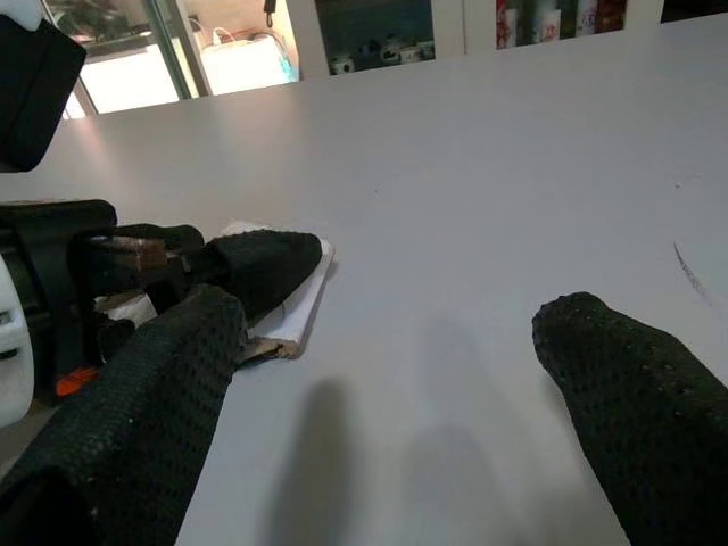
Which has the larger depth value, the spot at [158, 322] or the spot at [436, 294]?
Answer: The spot at [436, 294].
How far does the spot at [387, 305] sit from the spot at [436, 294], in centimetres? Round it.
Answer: Approximately 2 cm.
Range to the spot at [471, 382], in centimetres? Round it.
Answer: Approximately 15 cm.
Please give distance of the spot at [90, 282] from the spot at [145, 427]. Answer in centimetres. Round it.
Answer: Approximately 10 cm.
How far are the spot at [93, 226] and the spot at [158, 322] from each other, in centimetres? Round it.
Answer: Approximately 9 cm.
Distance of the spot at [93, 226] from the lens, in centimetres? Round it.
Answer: Approximately 15 cm.
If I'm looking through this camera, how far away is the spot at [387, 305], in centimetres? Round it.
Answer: Approximately 19 cm.
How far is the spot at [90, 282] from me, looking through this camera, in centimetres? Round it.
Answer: Approximately 14 cm.
